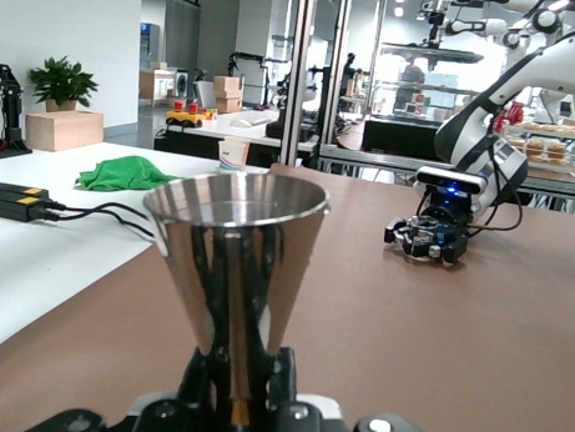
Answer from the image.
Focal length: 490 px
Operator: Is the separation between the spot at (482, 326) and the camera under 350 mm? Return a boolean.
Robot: False
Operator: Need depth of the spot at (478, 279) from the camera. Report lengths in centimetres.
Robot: 75.1 cm
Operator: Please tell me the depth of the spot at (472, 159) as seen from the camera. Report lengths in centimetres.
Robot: 89.3 cm
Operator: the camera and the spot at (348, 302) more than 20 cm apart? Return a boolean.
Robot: True
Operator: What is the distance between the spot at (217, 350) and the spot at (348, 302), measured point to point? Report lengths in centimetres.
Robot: 51.1 cm
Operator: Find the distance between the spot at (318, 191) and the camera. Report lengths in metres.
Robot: 0.127 m
